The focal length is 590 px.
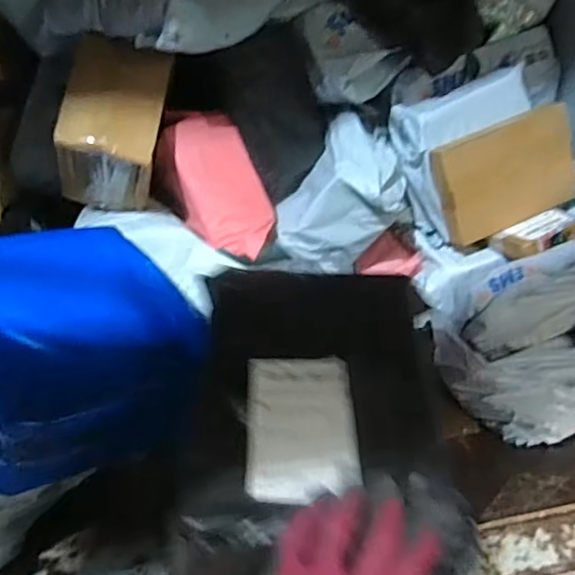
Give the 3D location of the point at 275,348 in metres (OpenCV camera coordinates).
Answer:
(-0.011, 0.053, 0.510)

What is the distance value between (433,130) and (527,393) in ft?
1.23

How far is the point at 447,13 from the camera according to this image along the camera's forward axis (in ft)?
2.64

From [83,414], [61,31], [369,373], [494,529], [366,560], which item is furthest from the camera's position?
[61,31]

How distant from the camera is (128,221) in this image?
861mm

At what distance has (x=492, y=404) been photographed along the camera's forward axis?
78.7 centimetres

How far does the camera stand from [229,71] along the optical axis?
31.71 inches

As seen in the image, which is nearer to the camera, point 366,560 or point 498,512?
point 366,560

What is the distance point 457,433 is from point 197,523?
1.649 ft

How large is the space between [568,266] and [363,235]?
26.5 centimetres

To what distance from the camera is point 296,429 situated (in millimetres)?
449

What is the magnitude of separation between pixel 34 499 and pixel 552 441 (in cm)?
60.9

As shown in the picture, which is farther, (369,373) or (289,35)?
(289,35)

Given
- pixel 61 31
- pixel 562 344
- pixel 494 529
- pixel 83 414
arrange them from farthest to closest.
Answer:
1. pixel 562 344
2. pixel 61 31
3. pixel 494 529
4. pixel 83 414

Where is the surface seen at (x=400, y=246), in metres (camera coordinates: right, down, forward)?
(0.180, -0.065, 0.947)

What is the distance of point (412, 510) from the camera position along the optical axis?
386 millimetres

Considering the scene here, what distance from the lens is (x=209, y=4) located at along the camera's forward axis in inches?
27.52

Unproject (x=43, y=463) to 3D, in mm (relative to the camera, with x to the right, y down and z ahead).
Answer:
(-222, 159, 530)

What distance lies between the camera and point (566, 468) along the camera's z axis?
69.5 cm

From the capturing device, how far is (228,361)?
1.668 feet

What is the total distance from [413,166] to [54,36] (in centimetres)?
51.6

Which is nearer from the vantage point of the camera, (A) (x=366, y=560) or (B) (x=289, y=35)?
(A) (x=366, y=560)

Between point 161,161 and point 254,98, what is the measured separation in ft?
0.53
